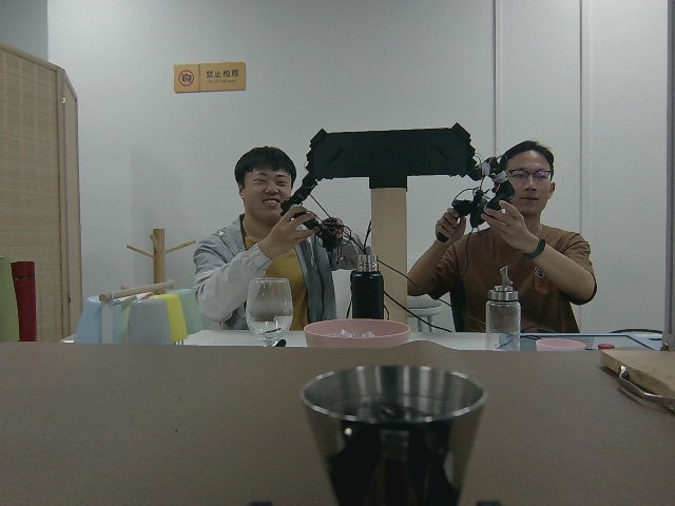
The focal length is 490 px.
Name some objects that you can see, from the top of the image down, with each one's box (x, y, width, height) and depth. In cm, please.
woven folding screen: [0, 44, 81, 296]; 180.7 cm
wooden sign: [174, 62, 72, 31]; 266.4 cm
wooden rack: [127, 229, 68, 55]; 109.1 cm
black bottle: [350, 255, 34, 64]; 106.6 cm
clear glass bottle: [486, 267, 35, 84]; 87.1 cm
clear wine glass: [246, 278, 47, 69]; 77.8 cm
pink plastic bowl: [304, 318, 106, 30]; 97.3 cm
pink plastic bowl: [536, 338, 49, 13]; 82.1 cm
wooden cutting board: [601, 350, 74, 47]; 49.5 cm
stainless steel cup: [301, 366, 185, 140]; 22.0 cm
metal tongs: [618, 366, 57, 47]; 49.1 cm

